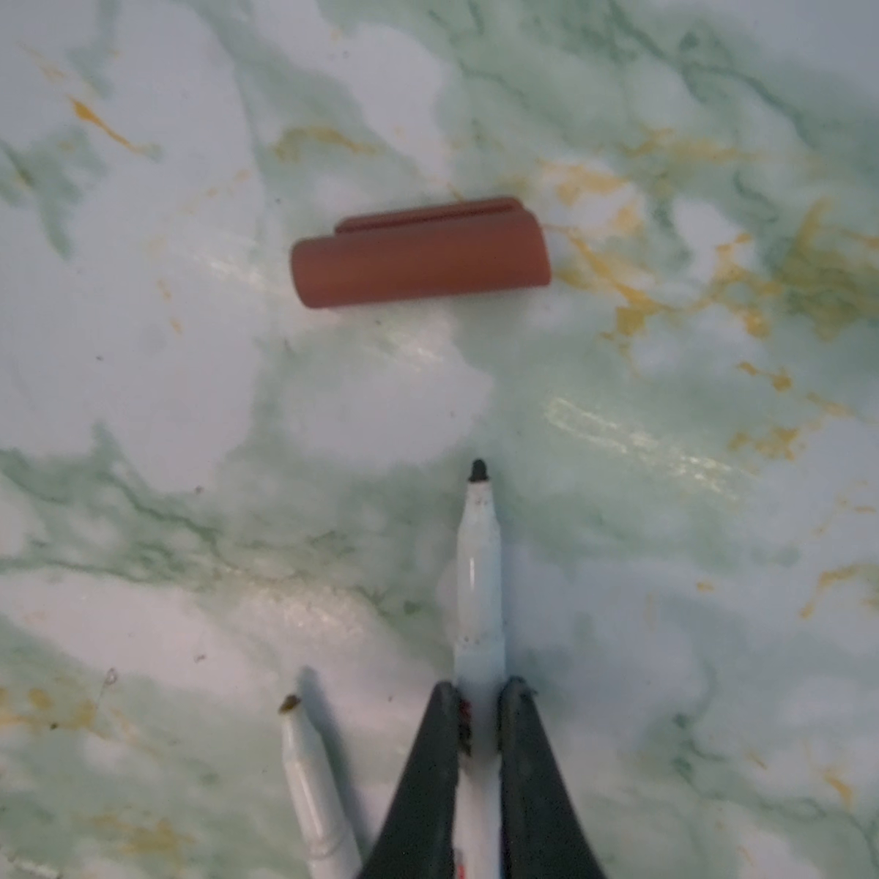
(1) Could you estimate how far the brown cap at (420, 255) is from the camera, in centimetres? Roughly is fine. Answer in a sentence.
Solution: The range from the camera to the brown cap at (420, 255) is 8 cm.
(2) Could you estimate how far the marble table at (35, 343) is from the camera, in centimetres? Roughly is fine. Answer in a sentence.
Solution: The range from the camera to the marble table at (35, 343) is 9 cm.
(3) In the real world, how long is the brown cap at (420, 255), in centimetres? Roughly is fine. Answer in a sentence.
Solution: The longest side of the brown cap at (420, 255) is approximately 4 cm.
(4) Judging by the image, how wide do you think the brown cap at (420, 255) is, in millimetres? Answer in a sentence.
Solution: The estimated width of the brown cap at (420, 255) is 14 mm.
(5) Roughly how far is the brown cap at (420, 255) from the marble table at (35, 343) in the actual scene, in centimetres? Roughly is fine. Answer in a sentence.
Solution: The direct distance between the brown cap at (420, 255) and the marble table at (35, 343) works out to 8 cm.
